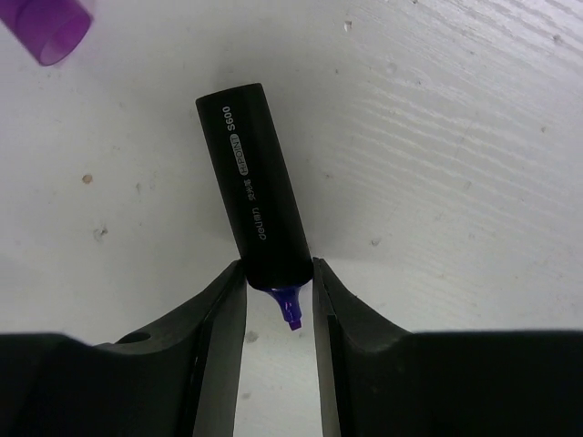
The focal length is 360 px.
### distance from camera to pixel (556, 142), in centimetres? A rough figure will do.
13 centimetres

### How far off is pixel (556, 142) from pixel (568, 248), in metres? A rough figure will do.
0.05 metres

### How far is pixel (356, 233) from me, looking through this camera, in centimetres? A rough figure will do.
15 centimetres

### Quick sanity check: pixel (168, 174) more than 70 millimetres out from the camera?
Yes

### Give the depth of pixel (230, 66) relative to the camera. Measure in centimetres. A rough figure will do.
13 centimetres

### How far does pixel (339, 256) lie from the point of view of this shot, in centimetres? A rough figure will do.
16 centimetres

